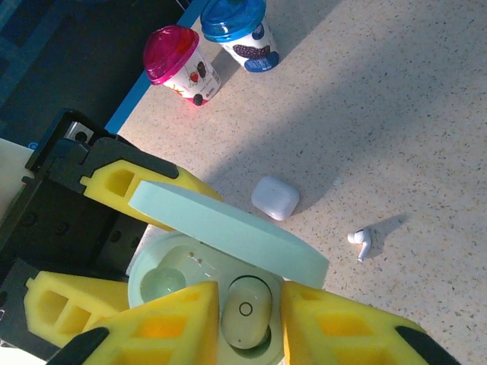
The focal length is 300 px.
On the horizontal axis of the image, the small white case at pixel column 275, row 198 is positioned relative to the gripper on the right.
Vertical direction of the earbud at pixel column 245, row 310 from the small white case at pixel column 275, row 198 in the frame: down
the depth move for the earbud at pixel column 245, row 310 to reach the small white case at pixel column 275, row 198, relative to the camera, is farther
